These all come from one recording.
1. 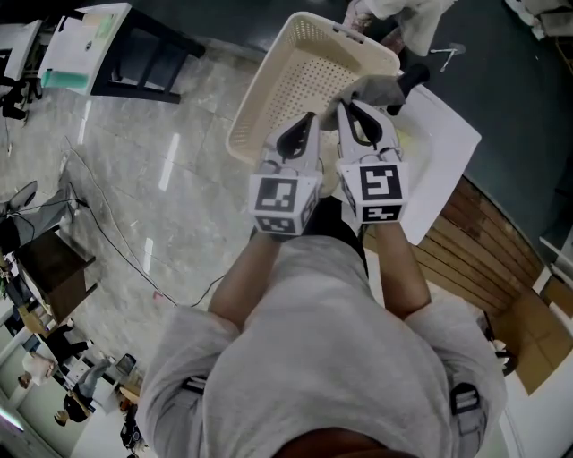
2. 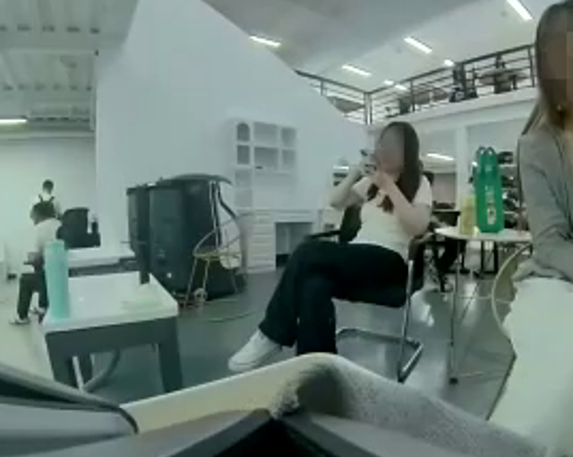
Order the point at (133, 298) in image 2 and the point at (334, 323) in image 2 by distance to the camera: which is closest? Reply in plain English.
Looks like the point at (133, 298) in image 2.
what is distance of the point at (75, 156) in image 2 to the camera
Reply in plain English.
Estimated at 14.4 feet.
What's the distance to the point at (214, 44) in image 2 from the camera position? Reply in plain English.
The point at (214, 44) in image 2 sits about 11.9 feet away.
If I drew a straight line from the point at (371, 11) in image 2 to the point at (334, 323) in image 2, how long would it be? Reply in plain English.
Roughly 21.1 feet.
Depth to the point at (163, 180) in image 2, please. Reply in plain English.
It's roughly 8.2 feet from the lens.
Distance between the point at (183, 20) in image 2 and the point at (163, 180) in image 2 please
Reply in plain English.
About 7.4 feet.
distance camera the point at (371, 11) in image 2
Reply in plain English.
Roughly 18.1 feet from the viewpoint.
